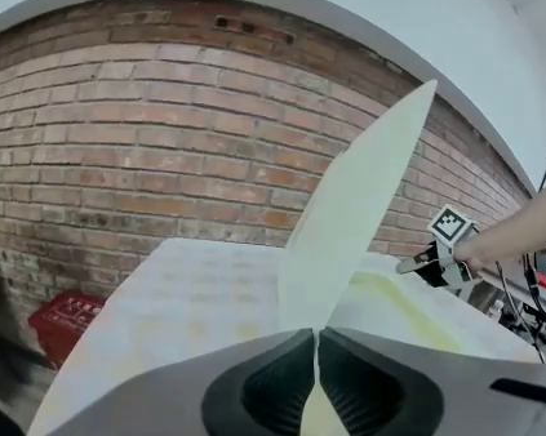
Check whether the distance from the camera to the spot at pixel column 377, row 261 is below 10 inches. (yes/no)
No

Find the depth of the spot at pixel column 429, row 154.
Approx. 24.2 inches

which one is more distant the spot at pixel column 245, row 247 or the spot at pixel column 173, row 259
The spot at pixel column 245, row 247

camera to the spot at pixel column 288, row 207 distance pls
Approx. 22.7 inches

